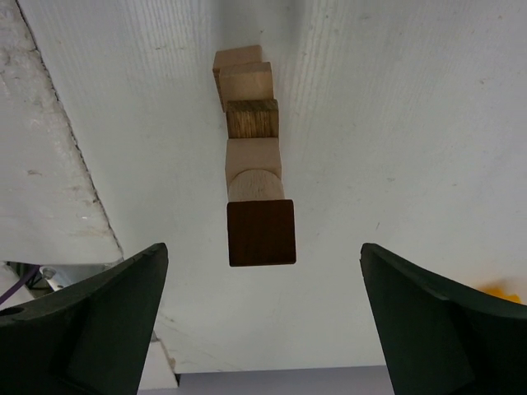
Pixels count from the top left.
Question: Tell me how far the end effector's fingertips are from the dark reddish-brown block near (261, 232). Measure in m.
Answer: About 0.006 m.

